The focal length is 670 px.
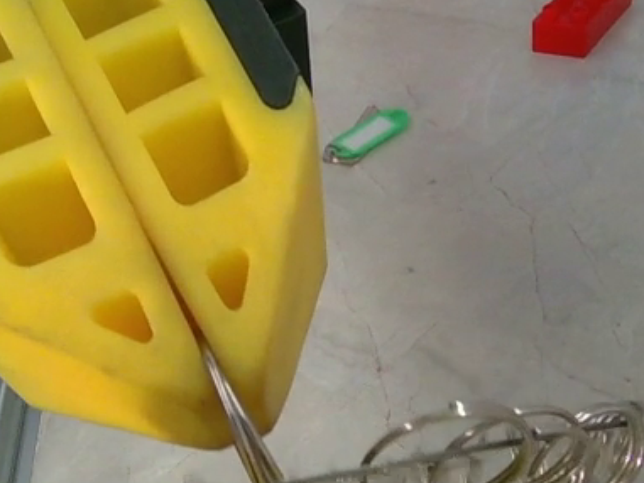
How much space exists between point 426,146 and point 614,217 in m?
0.106

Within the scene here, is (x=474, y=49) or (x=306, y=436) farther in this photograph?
(x=474, y=49)

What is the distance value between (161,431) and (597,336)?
21.5 cm

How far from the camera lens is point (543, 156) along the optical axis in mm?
334

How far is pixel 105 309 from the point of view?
0.229 feet

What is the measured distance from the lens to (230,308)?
2.98 inches

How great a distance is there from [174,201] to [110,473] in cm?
21.4

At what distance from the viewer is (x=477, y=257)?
0.294 meters

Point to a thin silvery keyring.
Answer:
(374, 465)

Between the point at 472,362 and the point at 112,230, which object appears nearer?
the point at 112,230

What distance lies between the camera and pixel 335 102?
415 mm

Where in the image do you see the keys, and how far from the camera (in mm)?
(516,451), 218 mm

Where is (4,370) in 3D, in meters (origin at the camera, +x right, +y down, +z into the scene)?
(-0.037, 0.015, 0.074)

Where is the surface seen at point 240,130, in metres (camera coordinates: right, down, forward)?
(-0.009, -0.013, 0.078)

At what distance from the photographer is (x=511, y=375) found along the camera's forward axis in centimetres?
24.7

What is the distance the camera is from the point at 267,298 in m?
0.073

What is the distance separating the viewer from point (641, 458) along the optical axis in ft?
0.684

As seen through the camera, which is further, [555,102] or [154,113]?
[555,102]

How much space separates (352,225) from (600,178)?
0.116m
